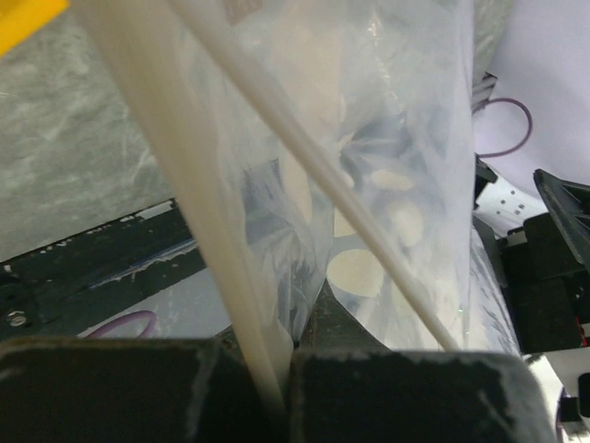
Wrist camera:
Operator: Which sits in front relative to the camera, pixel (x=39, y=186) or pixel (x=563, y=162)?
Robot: pixel (x=39, y=186)
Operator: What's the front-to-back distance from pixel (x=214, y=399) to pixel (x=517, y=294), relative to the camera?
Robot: about 9.9 inches
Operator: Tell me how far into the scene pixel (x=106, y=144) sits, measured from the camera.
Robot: about 12.4 inches
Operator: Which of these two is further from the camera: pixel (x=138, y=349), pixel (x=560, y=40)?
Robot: pixel (x=560, y=40)
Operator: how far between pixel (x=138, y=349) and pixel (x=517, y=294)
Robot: about 12.4 inches
